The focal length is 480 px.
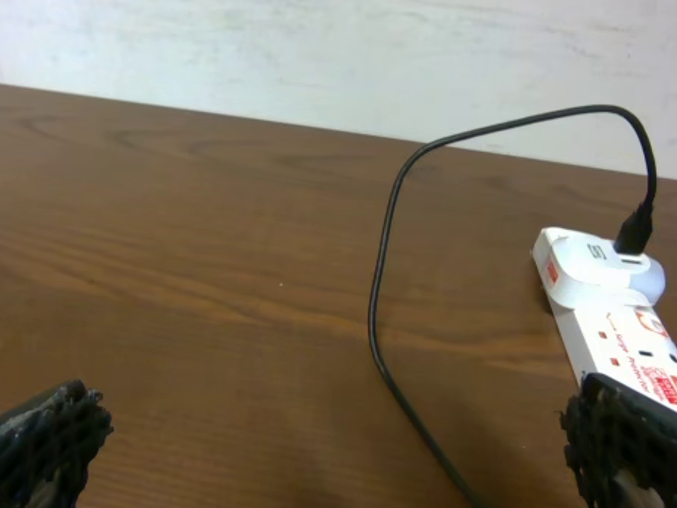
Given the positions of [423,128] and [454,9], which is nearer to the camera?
[454,9]

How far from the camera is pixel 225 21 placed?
1.787ft

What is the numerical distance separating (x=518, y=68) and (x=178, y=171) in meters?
0.382

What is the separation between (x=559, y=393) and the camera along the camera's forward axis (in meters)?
0.289

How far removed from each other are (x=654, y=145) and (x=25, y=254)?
2.110 ft

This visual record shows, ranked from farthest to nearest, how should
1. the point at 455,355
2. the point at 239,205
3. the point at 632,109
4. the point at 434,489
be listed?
the point at 632,109, the point at 239,205, the point at 455,355, the point at 434,489

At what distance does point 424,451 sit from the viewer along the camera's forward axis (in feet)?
0.824

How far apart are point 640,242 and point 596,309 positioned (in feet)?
0.183

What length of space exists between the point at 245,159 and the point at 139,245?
0.563 feet

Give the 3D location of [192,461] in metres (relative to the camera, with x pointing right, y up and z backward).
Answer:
(-0.073, -0.103, -0.235)

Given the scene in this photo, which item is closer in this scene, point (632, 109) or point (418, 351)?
point (418, 351)

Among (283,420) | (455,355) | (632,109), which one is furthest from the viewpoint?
(632,109)

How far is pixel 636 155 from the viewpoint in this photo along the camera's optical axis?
567mm

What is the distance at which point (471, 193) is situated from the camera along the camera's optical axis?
1.579ft

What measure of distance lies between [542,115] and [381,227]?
0.854ft

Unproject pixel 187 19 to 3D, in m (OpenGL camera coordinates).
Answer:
(-0.176, 0.274, -0.548)

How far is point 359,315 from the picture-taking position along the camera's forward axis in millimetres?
329

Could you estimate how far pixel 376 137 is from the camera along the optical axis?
0.578 m

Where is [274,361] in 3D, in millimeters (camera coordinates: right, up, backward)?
(-39, -65, -290)

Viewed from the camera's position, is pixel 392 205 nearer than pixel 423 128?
Yes

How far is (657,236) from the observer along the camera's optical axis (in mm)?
444

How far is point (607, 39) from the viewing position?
19.62 inches

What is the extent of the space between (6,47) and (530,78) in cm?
64.3
